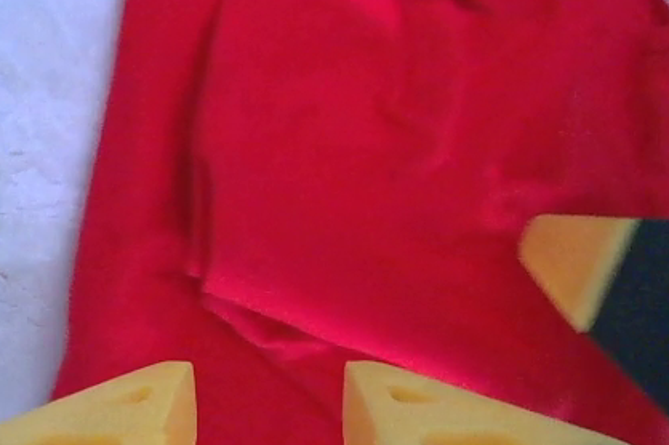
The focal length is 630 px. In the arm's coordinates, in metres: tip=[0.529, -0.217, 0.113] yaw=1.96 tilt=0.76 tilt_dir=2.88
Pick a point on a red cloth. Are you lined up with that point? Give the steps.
Red cloth: at (396, 50)
Spot straight below the gripper: (120, 330)
Error right in the image ≈ 0.084 m
Error up in the image ≈ 0.080 m
Image right, in the arm's axes = (cos(yaw), sin(yaw)) = (cos(1.96), sin(1.96)) = (-0.379, 0.925)
Image up, in the arm's axes = (-sin(yaw), cos(yaw)) = (-0.925, -0.379)
Move = error right · image right + error up · image up = 0.084 · (-0.379, 0.925) + 0.080 · (-0.925, -0.379) = (-0.106, 0.047) m
Goal = tip + move = (0.529, -0.217) + (-0.106, 0.047) = (0.423, -0.170) m
Length of the move = √((-0.106)² + 0.047²) = 0.116 m
Lined up (within 0.02 m)? 0.116 ≥ 0.02, so no
